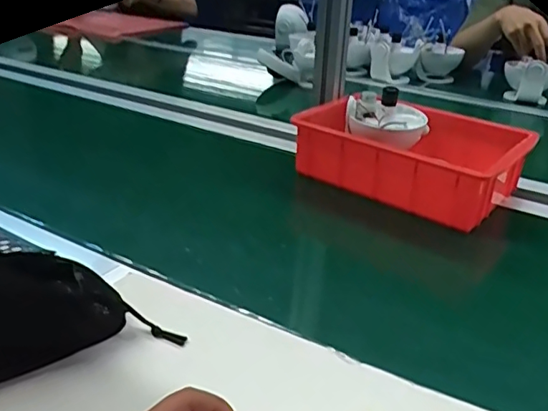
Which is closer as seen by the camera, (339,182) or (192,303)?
(192,303)

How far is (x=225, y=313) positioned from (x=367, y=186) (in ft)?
1.01

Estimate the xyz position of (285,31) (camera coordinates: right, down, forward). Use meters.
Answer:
(0.029, -0.441, 1.396)

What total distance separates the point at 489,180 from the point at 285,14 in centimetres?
91.9

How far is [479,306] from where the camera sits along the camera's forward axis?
2.747 feet

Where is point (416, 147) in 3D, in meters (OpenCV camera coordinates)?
(0.208, -0.085, 0.803)

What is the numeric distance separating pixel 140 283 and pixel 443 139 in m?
0.50

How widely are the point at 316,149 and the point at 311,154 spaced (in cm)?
1.3

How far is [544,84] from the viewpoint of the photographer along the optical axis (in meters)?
1.15

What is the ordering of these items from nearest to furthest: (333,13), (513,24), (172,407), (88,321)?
(172,407), (88,321), (333,13), (513,24)

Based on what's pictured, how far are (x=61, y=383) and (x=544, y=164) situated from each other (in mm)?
1288

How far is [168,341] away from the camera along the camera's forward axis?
0.47m

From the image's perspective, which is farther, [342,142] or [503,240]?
[503,240]

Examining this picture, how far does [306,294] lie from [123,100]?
55.4 cm

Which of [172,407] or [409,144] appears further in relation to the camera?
[409,144]

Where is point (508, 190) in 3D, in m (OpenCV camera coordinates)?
(0.317, -0.020, 0.745)

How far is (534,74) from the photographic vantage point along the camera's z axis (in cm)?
114.2

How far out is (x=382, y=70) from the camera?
1253mm

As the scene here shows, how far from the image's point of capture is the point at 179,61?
1.92 meters

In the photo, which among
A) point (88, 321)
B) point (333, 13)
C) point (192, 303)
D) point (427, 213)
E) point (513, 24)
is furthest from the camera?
point (513, 24)

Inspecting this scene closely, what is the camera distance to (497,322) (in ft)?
2.76

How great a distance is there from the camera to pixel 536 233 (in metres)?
0.80

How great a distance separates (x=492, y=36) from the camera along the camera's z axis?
1.25 m
